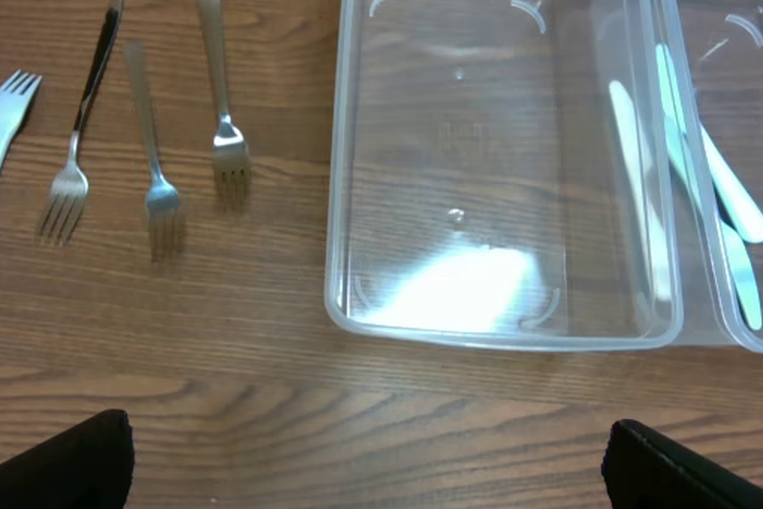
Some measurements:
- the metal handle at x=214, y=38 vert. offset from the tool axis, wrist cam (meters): up: 0.064
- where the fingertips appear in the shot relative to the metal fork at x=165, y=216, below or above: below
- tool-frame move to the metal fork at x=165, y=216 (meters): left: 0.142, down: 0.046, forward: 0.244
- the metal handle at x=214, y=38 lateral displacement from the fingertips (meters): left: 0.121
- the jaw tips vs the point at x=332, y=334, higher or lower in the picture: lower
